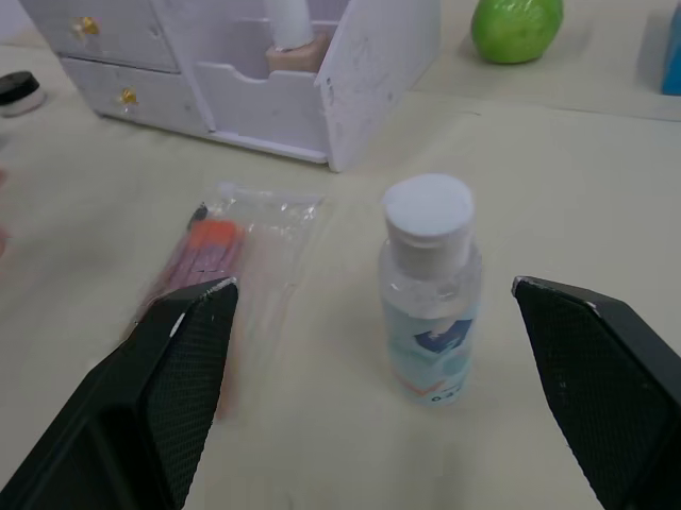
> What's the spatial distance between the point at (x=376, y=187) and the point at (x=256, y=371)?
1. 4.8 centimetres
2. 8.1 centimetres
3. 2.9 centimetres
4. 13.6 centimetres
4
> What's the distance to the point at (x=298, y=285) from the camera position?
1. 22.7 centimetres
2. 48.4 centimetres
1
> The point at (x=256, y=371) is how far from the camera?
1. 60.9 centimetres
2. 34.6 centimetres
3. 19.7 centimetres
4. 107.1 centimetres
3
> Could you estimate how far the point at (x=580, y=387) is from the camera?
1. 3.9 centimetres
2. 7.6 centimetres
2
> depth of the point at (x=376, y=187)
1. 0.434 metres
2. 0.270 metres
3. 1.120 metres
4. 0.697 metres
2
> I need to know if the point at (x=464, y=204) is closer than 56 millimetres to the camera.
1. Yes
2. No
2
